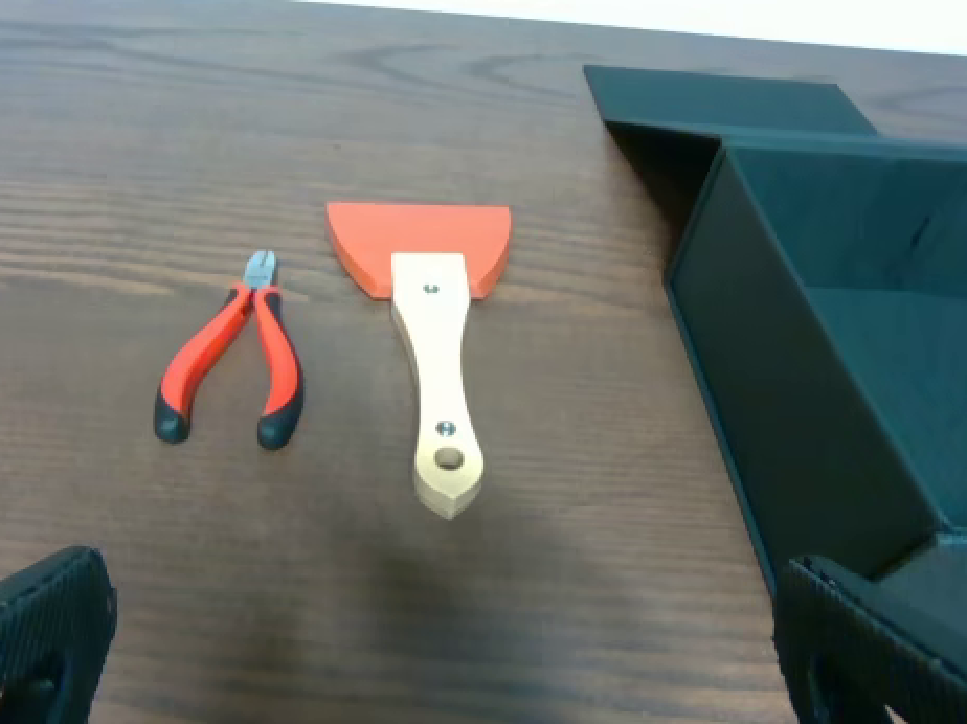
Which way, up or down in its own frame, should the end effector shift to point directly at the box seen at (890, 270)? down
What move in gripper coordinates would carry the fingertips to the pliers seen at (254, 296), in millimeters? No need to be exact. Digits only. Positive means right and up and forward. (-85, -39, 208)
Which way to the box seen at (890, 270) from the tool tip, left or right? right
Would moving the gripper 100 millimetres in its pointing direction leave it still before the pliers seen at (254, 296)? Yes.
